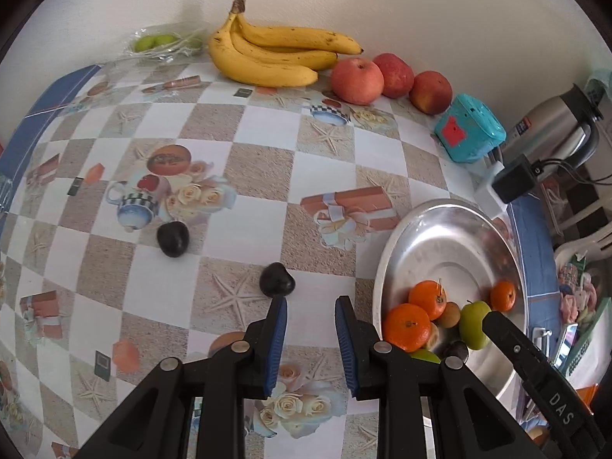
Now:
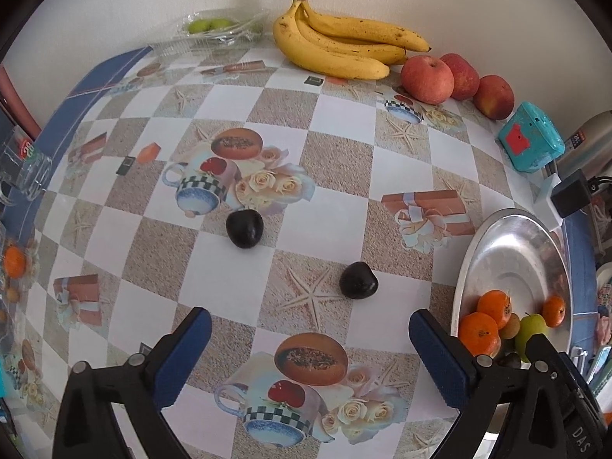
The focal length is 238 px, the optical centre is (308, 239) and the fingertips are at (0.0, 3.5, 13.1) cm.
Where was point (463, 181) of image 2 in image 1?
[390, 177]
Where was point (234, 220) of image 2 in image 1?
[162, 232]
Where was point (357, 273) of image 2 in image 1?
[274, 273]
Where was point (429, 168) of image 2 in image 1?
[352, 167]
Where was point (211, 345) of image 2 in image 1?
[153, 348]
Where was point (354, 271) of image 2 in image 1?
[271, 272]
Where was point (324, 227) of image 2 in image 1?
[244, 233]
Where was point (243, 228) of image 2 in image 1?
[170, 239]
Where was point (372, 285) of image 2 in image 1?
[288, 284]
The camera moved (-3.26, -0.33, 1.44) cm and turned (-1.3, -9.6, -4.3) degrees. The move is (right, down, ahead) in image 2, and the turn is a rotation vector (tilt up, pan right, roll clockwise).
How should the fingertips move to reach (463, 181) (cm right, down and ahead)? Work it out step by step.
In image 1: (390, 177)
Lens distortion: too large to triangulate
Depth ≈ 21.5 cm
Right of the camera ≈ 17.0 cm
Down from the camera ≈ -6.4 cm
From the fingertips = (right, down, depth) − fingertips = (17.0, -6.4, 21.5) − (0.0, 3.5, 13.1) = (17.0, -9.9, 8.4) cm
Is that point where the fingertips would close? no
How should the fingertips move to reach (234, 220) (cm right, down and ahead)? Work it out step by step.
In image 1: (162, 232)
Lens distortion: too large to triangulate
Depth ≈ 16.5 cm
Right of the camera ≈ -5.3 cm
Down from the camera ≈ -1.4 cm
From the fingertips = (right, down, depth) − fingertips = (-5.3, -1.4, 16.5) − (0.0, 3.5, 13.1) = (-5.3, -4.9, 3.4) cm
Is that point where the fingertips would close? no
